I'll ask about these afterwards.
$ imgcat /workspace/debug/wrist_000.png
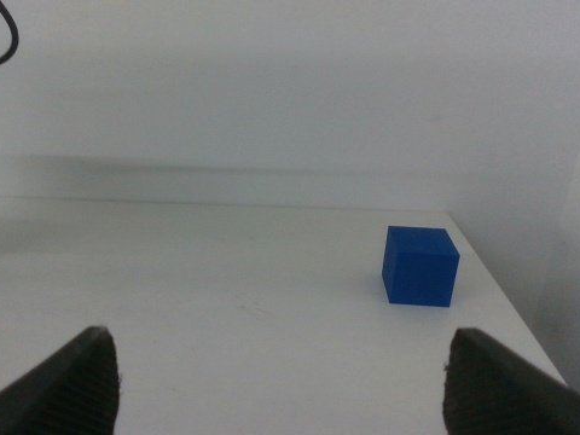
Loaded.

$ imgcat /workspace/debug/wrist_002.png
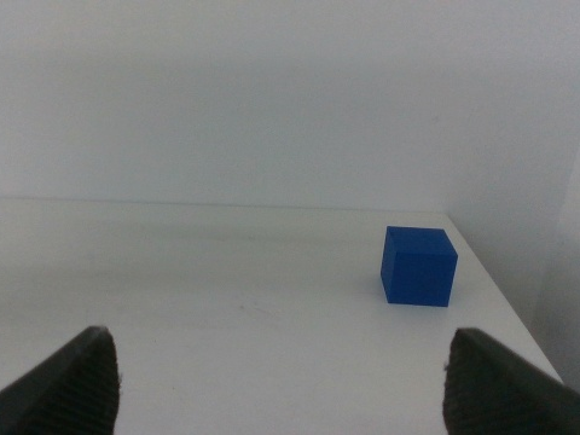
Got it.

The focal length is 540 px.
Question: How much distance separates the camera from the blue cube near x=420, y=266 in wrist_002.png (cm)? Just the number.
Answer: 46.8

